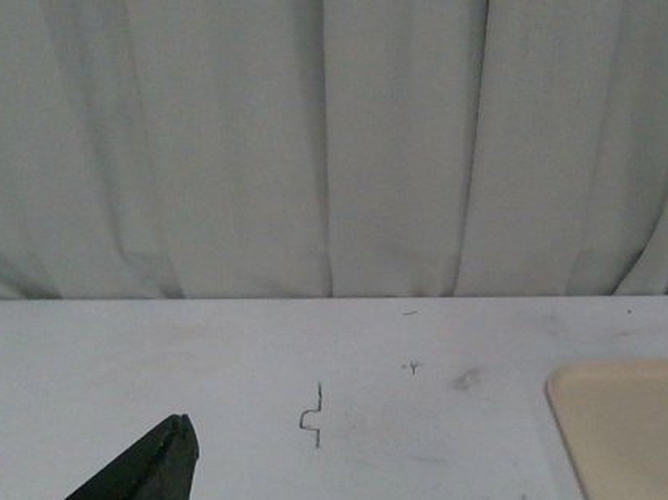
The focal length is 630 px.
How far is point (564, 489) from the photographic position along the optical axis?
39.6 centimetres

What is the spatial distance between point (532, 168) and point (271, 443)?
0.986 feet

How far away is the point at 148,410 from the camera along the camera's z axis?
1.601 ft

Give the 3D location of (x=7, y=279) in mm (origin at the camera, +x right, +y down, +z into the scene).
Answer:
(-314, 29, 630)

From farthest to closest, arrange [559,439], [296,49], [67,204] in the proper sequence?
[67,204] > [296,49] > [559,439]

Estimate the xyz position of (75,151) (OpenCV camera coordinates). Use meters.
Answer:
(-0.206, -0.078, 0.527)

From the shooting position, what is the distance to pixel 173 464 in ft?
0.301

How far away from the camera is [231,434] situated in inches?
18.10

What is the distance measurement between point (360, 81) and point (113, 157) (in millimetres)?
216

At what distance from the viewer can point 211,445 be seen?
45.1cm

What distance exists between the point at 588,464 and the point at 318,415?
196 mm

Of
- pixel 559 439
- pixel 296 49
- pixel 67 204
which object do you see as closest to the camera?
pixel 559 439

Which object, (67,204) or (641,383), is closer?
(641,383)

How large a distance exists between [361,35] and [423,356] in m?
0.260

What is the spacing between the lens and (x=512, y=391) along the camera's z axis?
48.6 cm

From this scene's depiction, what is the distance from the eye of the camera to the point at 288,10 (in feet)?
1.528

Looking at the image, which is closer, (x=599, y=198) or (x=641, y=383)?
(x=641, y=383)

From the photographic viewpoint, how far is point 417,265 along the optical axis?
57.9 cm

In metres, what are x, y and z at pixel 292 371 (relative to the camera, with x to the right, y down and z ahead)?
(-0.034, 0.100, 0.523)

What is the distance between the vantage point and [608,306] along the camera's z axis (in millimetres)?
588

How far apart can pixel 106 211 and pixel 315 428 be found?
266 millimetres

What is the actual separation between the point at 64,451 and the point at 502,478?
12.11 inches
